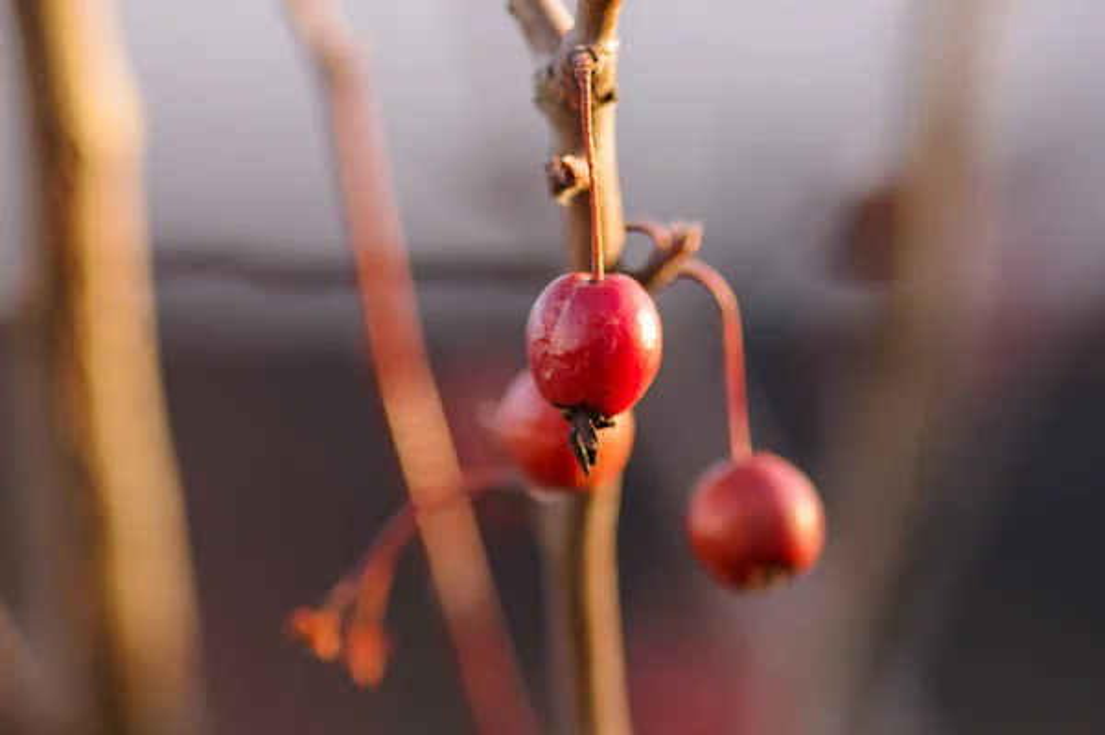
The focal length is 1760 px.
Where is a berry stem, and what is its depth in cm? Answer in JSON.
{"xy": [592, 168], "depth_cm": 12.8}
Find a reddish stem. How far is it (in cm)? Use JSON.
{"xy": [378, 583], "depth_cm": 17.9}
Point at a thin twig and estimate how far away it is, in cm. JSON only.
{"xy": [732, 354], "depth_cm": 16.4}
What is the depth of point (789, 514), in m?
0.17
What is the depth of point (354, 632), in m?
0.18
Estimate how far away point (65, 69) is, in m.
0.20
